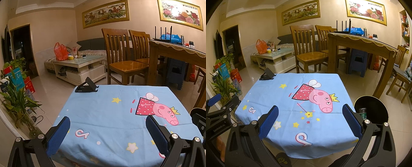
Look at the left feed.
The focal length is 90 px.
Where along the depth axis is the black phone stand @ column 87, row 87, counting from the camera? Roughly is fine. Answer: 57 cm.
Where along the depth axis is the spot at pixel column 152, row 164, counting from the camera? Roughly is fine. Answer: 16 cm.
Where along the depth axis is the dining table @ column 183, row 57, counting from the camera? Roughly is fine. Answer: 62 cm.
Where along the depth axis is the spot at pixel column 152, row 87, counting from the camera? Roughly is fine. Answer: 53 cm.
